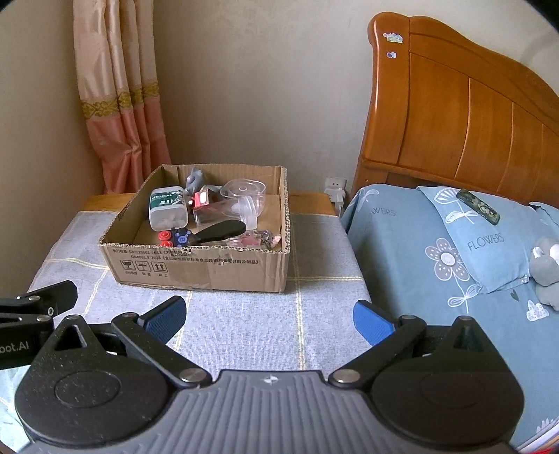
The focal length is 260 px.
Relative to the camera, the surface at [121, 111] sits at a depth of 22.6in.
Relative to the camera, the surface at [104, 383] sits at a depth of 1.8in.
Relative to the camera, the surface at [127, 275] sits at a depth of 12.7in.
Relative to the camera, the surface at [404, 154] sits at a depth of 28.8in.
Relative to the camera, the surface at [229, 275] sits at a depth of 12.6in.
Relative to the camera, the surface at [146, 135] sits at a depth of 27.6in.
